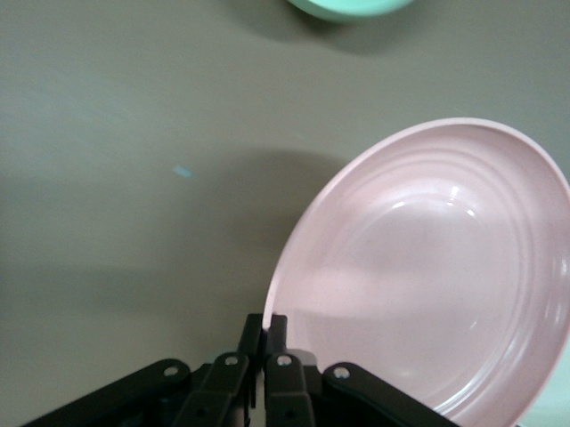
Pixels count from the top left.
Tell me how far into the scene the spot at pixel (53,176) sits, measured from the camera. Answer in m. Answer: 0.253 metres
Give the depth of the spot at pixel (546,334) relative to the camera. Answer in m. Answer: 0.198 metres
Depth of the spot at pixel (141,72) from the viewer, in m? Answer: 0.253 metres
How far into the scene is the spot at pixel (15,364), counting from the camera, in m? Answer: 0.265 metres
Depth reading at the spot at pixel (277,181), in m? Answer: 0.275 metres
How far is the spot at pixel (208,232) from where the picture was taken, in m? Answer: 0.272 metres
